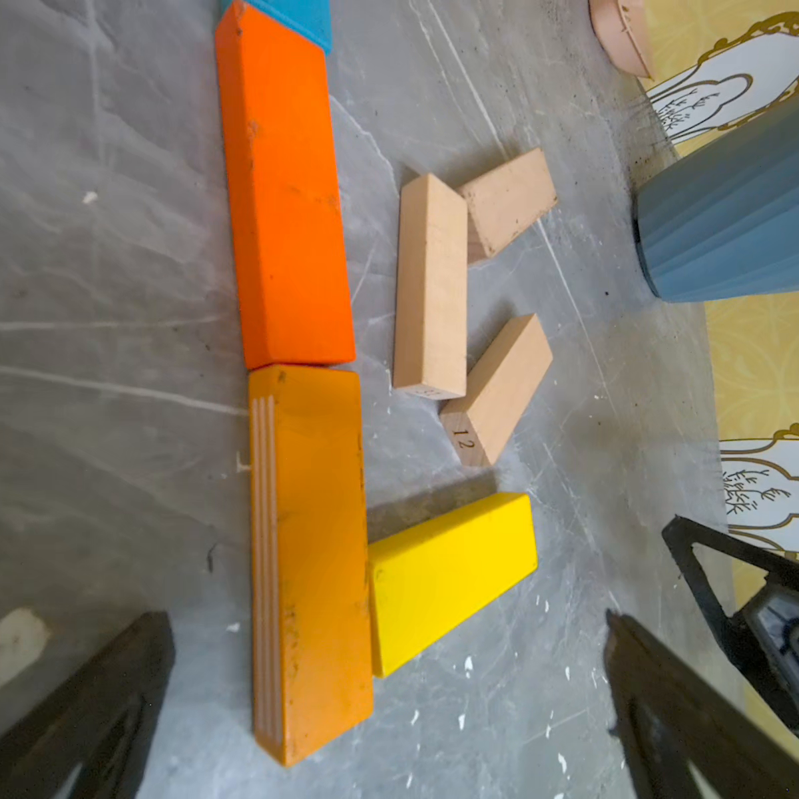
1. Which is closest to the camera between the yellow flat wooden block at 448,580 and the amber-orange flat wooden block at 310,554?
The amber-orange flat wooden block.
2. For the amber-orange flat wooden block at 310,554, is its width over 2 centimeters? Write 1 for yes and 0 for no.
1
3. What gripper opening do I need for the yellow flat wooden block at 448,580?
Approx. 3.6 centimeters.
